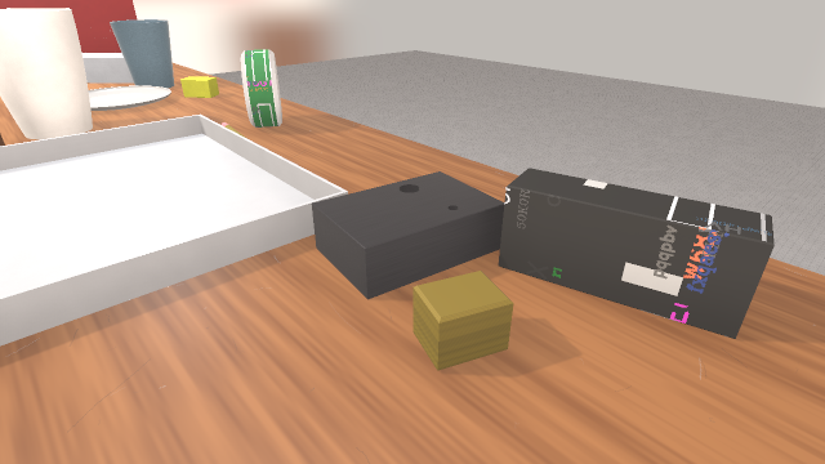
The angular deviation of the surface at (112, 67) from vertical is 0°.
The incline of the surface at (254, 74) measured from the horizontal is 57°.
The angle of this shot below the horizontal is 28°.
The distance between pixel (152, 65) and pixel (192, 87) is 10 cm.
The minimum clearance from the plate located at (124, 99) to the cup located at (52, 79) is 4 cm.
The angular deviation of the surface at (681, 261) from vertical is 0°.
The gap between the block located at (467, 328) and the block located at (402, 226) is 4 cm.
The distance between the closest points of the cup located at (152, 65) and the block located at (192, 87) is 7 cm.
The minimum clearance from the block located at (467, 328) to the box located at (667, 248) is 5 cm.
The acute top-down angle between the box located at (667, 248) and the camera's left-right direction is 32°.
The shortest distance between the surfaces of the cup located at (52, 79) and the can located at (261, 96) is 17 cm.
